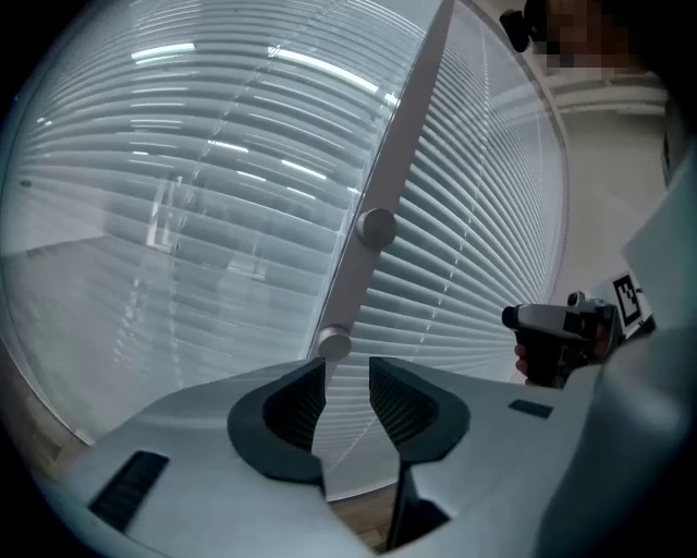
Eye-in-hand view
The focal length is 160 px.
The spot at pixel (456, 233) is how far from the camera, in mm? Tell me briefly.
201 millimetres.
The spot at pixel (414, 138) is how far from the camera, in mm? Tell me briefly.
133 millimetres.
The spot at pixel (241, 302) is how far from the camera, in mm? Tell me briefly.
130 millimetres.
The spot at pixel (401, 271) is how far from the camera, in mm? Tell me briefly.
184 millimetres.
The spot at pixel (218, 271) is how far from the camera, in mm? Tell me briefly.
117 millimetres.
The spot at pixel (305, 257) is how far from the camera, in mm? Tell me briefly.
139 millimetres.
Tell me how far into the scene the spot at pixel (349, 378) sits, measured from the camera. (in mm) Tell me briefly.
Somewhere near 198 millimetres.
